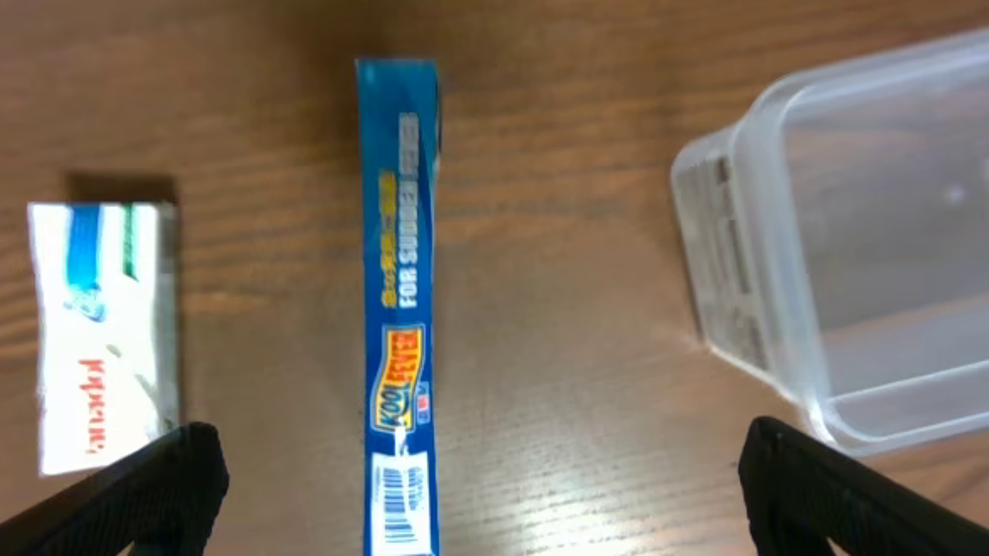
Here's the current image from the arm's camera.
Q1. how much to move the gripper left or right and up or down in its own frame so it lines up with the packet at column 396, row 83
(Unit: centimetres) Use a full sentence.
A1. Aligning the claw with the packet at column 396, row 83 in the tool frame takes 2.2 centimetres to the left and 4.6 centimetres up.

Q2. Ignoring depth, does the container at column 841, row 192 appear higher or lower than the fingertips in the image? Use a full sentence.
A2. In the image, the container at column 841, row 192 appears higher than the fingertips.

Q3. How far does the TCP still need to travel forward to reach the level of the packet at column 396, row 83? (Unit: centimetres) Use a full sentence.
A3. Only counting the approach direction, the packet at column 396, row 83 is forward of the fingertip plane by 9.9 centimetres.

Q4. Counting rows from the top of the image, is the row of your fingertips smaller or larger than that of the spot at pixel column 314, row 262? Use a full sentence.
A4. The row number is larger for the fingertips.

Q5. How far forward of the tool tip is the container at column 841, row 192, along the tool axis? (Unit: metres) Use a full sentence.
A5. The axial distance from the jaws to the container at column 841, row 192 is 0.196 metres.

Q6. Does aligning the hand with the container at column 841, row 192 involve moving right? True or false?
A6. True.

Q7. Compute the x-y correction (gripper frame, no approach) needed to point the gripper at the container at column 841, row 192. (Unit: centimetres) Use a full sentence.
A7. The sideways and vertical offset from the gripper's axis to the container at column 841, row 192 is 19.3 centimetres to the right and 2.2 centimetres down.

